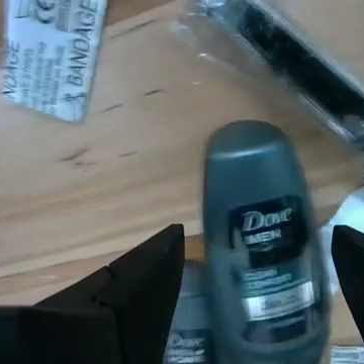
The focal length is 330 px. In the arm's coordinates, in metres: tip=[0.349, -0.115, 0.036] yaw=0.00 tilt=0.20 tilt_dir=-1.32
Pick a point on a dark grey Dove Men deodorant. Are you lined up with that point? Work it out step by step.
Dark grey Dove Men deodorant: pixel (257, 243)
Where the gripper would land: (257, 241)
Gap right in the picture ~ 0.000 m
Gap up in the picture ~ 0.000 m
Picture right, in the arm's axes = (cos(yaw), sin(yaw)) = (cos(0.00), sin(0.00)) = (1.000, 0.000)
Picture up, in the arm's axes = (-sin(yaw), cos(yaw)) = (0.000, 1.000)
Move = gap right * picture right + gap up * picture up = 0.000 * (1.000, 0.000) + 0.000 * (0.000, 1.000) = (0.000, 0.000) m
Goal = tip + move = (0.349, -0.115) + (0.000, 0.000) = (0.349, -0.115) m
Length of the move = sqrt(0.000**2 + 0.000**2) = 0.000 m
Lined up (within 0.02 m)? 0.000 < 0.02, so yes
